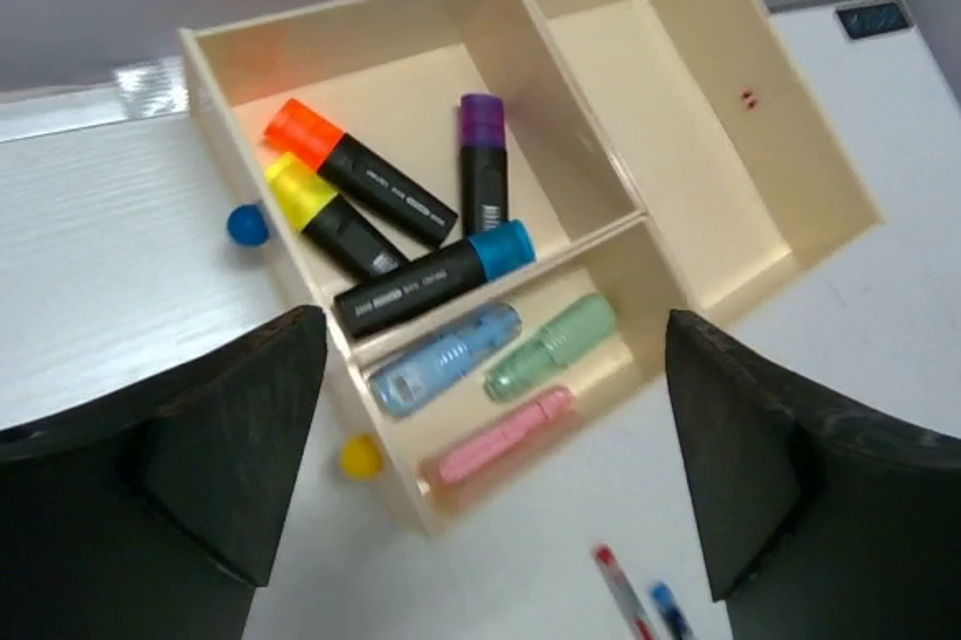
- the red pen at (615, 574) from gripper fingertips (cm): 25
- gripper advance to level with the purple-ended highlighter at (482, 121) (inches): 8
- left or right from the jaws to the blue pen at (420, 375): left
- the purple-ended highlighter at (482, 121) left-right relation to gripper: left
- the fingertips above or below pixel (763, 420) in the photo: above
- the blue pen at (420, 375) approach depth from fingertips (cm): 7
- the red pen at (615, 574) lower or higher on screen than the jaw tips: lower
